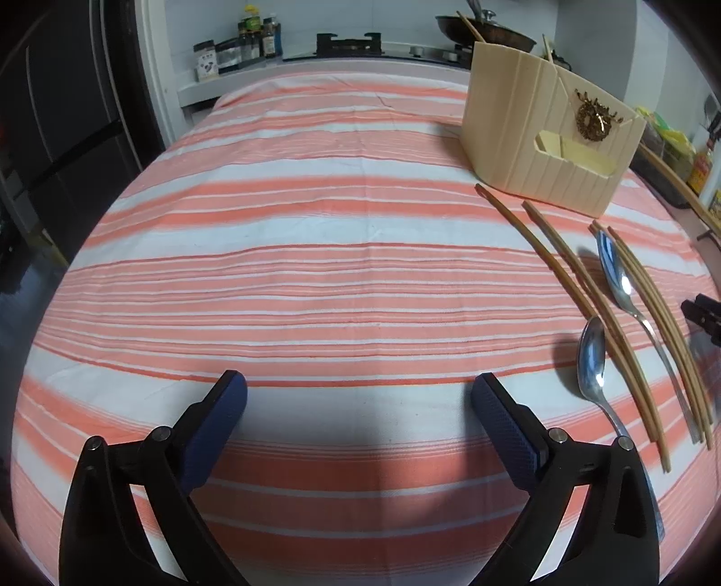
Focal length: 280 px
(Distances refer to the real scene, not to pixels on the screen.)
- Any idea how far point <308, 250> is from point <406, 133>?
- 20.4 centimetres
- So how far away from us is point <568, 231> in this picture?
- 17.5 centimetres
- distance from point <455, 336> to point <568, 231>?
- 15.4 centimetres
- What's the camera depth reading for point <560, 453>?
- 5.3 centimetres
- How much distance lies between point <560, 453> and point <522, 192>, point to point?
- 21.2 centimetres
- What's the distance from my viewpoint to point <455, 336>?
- 12.3 centimetres
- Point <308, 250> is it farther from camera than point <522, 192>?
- no
